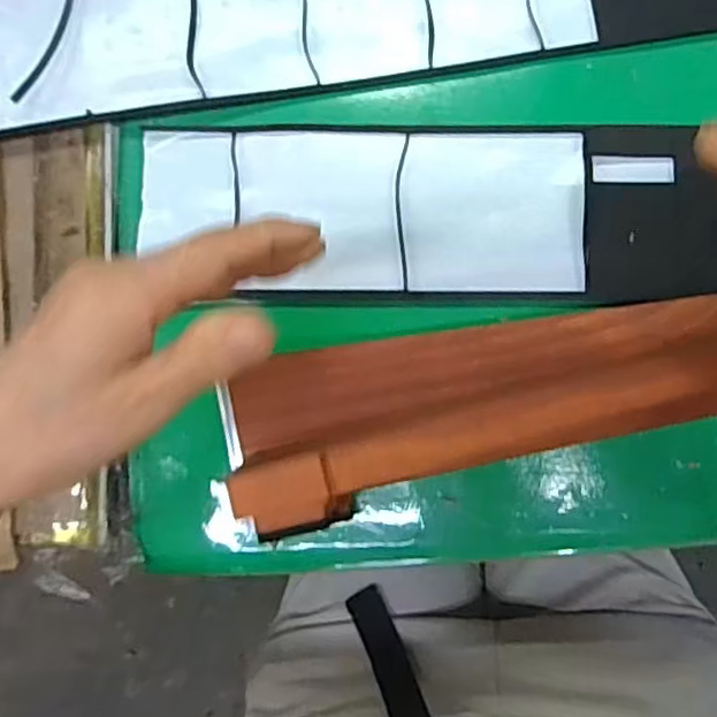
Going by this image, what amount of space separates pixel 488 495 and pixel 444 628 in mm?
172

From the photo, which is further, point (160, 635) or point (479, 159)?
point (160, 635)

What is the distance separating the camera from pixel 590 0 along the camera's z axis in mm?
369

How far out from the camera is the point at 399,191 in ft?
1.240

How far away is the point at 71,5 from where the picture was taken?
0.402 metres

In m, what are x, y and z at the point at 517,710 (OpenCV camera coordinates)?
(0.107, 0.227, 0.465)

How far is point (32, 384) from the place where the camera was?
21.9 centimetres

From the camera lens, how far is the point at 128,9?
39.9 cm

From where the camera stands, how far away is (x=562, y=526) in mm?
370

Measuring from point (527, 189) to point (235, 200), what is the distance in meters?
0.163

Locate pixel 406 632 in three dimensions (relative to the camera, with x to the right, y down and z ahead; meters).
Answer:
(0.037, 0.185, 0.493)

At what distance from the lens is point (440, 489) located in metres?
0.374

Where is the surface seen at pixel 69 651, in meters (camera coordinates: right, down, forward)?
(-0.434, 0.444, 1.173)

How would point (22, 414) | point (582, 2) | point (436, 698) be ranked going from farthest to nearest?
point (436, 698) → point (582, 2) → point (22, 414)

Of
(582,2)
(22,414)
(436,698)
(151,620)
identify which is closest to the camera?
(22,414)

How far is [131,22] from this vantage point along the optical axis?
399mm

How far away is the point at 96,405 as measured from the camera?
220 millimetres

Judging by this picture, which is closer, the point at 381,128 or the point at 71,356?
the point at 71,356

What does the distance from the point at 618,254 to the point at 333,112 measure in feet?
0.589

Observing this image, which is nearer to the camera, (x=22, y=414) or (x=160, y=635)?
(x=22, y=414)

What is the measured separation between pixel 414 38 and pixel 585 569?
38.2 cm

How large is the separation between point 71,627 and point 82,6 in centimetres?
102.4

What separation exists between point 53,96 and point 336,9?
167 millimetres
